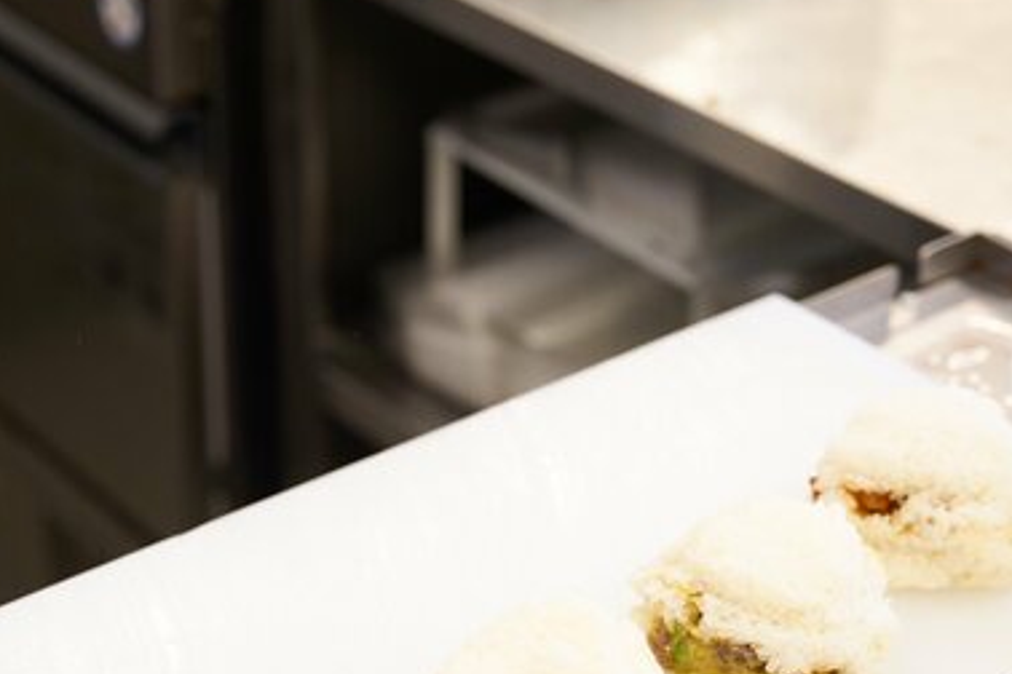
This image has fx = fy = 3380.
the metal shelf at (x=619, y=196) depth: 2.03 metres
